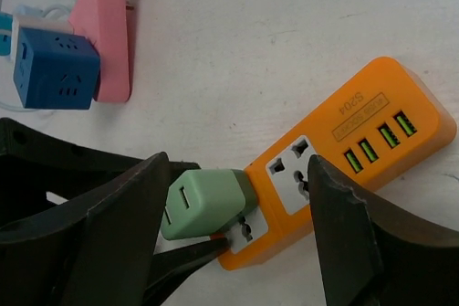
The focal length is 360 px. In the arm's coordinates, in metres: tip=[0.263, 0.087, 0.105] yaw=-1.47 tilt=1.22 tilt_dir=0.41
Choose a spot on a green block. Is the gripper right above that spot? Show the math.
Green block: pixel (207, 201)
Where the gripper would land: (339, 175)
Error right in the image ≈ -0.038 m
Error up in the image ≈ -0.016 m
Image right, in the arm's axes = (cos(yaw), sin(yaw)) = (cos(-1.47), sin(-1.47)) = (0.101, -0.995)
Image up, in the arm's axes = (-sin(yaw), cos(yaw)) = (0.995, 0.101)
Move = error right × image right + error up × image up = -0.038 × (0.101, -0.995) + (-0.016) × (0.995, 0.101) = (-0.020, 0.036) m
New position = tip + move = (0.263, 0.087) + (-0.020, 0.036) = (0.243, 0.123) m
Distance to move = √((-0.020)² + 0.036²) = 0.041 m
Lined up (within 0.02 m)? 0.041 ≥ 0.02, so no
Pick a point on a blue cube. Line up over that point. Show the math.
Blue cube: pixel (57, 67)
Where the gripper would land: (339, 175)
Error right in the image ≈ -0.231 m
Error up in the image ≈ 0.102 m
Image right, in the arm's axes = (cos(yaw), sin(yaw)) = (cos(-1.47), sin(-1.47)) = (0.101, -0.995)
Image up, in the arm's axes = (-sin(yaw), cos(yaw)) = (0.995, 0.101)
Move = error right × image right + error up × image up = -0.231 × (0.101, -0.995) + 0.102 × (0.995, 0.101) = (0.078, 0.240) m
New position = tip + move = (0.263, 0.087) + (0.078, 0.240) = (0.341, 0.327) m
Distance to move = √(0.078² + 0.240²) = 0.252 m
Lined up to begin with (within 0.02 m)? 0.252 ≥ 0.02, so no
